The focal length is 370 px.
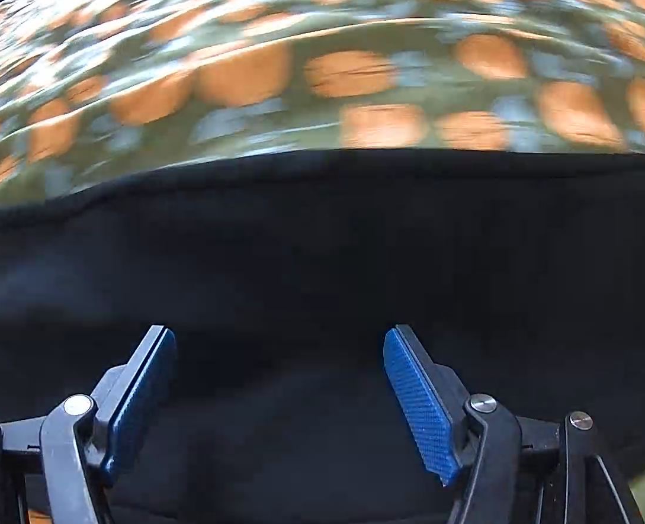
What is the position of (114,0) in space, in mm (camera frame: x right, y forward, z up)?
(-265, 332, 347)

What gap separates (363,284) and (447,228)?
3.8 centimetres

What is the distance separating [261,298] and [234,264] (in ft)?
0.06

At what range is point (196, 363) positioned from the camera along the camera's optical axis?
12.2 centimetres

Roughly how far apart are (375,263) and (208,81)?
135 millimetres

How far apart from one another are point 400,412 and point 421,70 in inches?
6.30

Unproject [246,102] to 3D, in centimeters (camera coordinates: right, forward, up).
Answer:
(-3.8, 17.1, 8.1)

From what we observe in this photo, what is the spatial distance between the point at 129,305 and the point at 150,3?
0.37 meters

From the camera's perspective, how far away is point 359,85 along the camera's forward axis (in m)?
0.17

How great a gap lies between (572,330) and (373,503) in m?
0.09

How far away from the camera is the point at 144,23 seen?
263mm

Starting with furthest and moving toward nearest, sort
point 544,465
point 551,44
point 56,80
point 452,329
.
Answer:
point 56,80 → point 551,44 → point 452,329 → point 544,465

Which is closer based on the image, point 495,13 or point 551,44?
point 551,44

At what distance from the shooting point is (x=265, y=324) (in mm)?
126

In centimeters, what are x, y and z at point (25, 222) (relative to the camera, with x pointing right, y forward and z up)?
(-17.3, 16.1, 2.0)

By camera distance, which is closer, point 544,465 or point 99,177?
point 544,465

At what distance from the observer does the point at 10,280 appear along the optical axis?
5.71 inches

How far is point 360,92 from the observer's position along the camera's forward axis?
165 millimetres

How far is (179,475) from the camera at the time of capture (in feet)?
0.34

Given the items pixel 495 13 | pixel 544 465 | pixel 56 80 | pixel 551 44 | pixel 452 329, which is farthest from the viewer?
pixel 56 80

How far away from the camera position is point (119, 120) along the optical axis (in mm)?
175

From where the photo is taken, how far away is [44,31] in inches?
13.17

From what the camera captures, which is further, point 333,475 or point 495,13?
point 495,13
